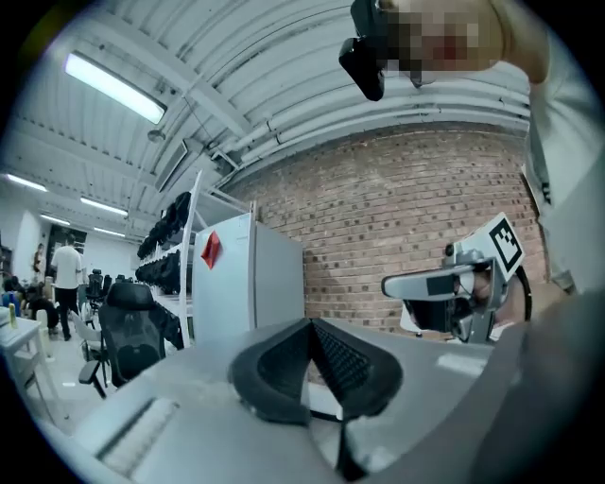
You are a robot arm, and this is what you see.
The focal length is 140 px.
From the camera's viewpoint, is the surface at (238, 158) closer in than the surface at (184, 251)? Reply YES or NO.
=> NO
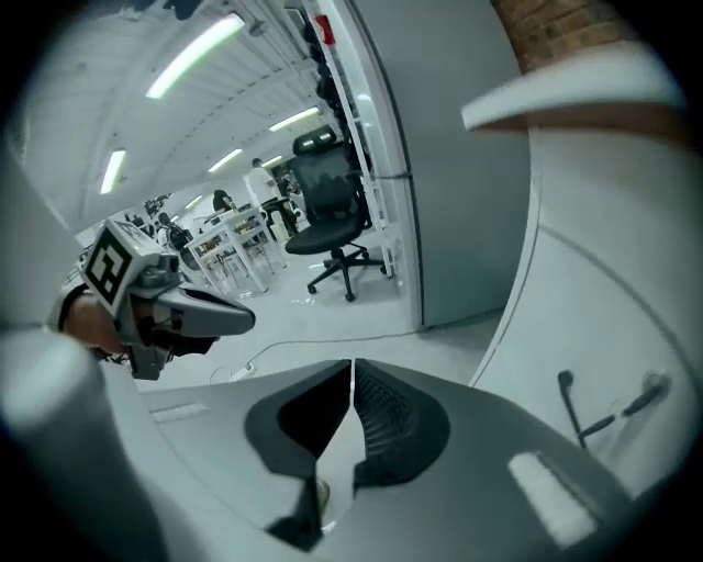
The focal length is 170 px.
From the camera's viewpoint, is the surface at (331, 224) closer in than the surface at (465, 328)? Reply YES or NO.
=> NO
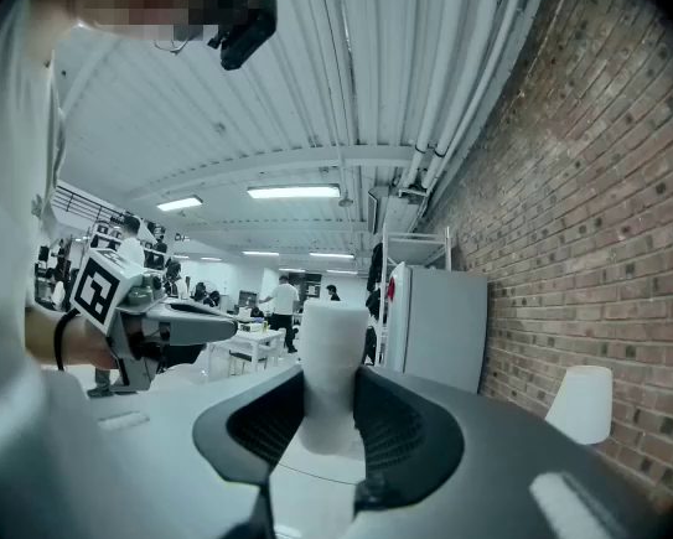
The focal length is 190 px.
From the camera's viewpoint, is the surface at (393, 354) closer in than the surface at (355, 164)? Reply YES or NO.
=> YES
